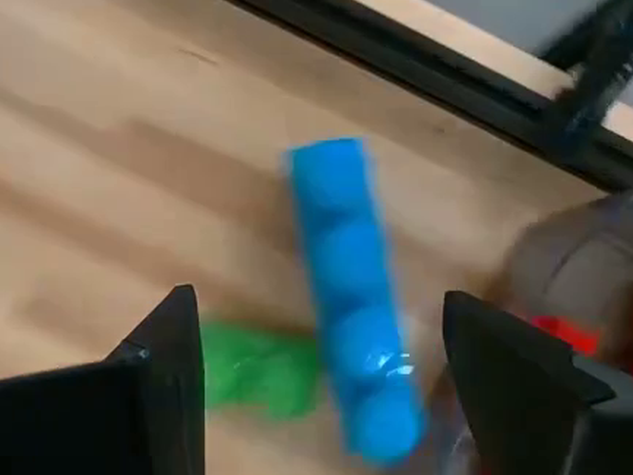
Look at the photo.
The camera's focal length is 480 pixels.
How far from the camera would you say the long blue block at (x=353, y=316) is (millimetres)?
178 mm.
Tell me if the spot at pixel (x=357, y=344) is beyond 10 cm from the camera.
Yes.
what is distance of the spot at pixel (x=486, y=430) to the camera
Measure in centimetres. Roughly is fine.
9 cm.
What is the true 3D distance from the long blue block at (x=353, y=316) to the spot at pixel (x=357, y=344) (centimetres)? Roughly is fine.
1 cm.
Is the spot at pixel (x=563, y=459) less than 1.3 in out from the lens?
No.
